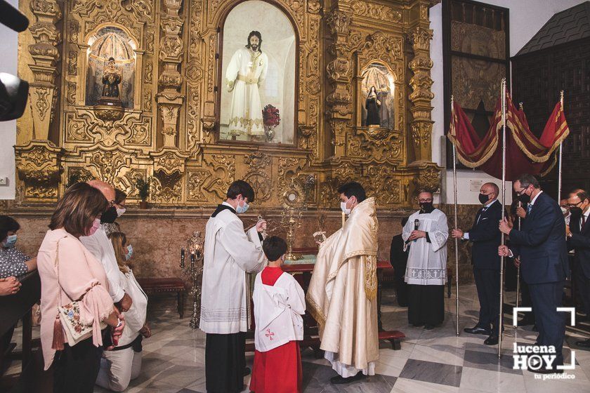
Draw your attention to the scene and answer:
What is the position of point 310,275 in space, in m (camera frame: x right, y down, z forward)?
(0.20, 1.05, 5.85)

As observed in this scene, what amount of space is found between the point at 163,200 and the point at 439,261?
4.54 metres

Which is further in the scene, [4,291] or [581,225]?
[581,225]

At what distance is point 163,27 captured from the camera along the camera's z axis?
7617 millimetres

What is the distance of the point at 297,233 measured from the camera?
8.05 m

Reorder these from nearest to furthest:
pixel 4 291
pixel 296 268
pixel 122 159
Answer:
pixel 4 291, pixel 296 268, pixel 122 159

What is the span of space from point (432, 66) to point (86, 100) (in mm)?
6714

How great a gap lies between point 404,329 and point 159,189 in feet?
14.8

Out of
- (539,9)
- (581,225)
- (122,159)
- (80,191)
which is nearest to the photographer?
(80,191)

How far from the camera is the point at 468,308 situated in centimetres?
740

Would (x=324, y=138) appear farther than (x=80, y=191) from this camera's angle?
Yes

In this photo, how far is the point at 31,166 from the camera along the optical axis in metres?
6.51

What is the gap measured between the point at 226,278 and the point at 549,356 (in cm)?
341

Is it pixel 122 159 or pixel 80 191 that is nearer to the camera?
pixel 80 191

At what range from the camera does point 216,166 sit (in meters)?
7.85

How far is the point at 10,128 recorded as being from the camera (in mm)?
6766

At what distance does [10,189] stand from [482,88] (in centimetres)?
951

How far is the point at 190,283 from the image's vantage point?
7.37 metres

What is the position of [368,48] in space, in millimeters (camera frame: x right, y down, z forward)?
(1500, -3022, 9039)

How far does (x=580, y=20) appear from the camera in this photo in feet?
32.2

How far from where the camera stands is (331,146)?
859 centimetres

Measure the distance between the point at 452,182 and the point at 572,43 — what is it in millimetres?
3828

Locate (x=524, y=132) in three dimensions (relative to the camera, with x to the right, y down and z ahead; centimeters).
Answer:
(284, -80, 548)
